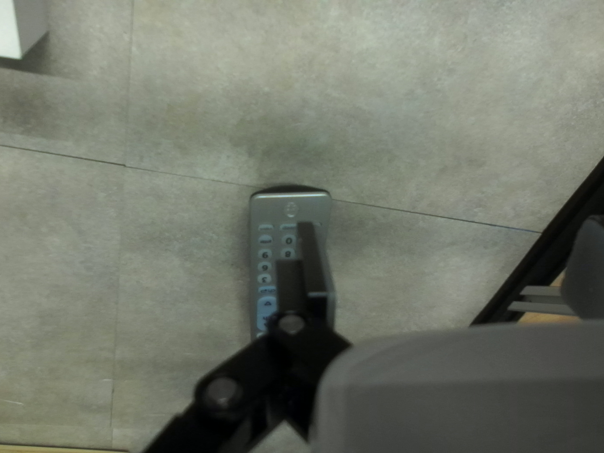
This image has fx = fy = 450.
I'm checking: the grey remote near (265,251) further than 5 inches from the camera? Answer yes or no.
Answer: yes
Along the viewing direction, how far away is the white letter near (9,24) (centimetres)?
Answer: 17.0 centimetres
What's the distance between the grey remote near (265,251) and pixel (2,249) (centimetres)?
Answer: 17.6 centimetres
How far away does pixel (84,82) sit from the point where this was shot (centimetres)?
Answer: 22.9 centimetres
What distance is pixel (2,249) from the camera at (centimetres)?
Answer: 29.1 centimetres
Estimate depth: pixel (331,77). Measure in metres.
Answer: 0.246 metres
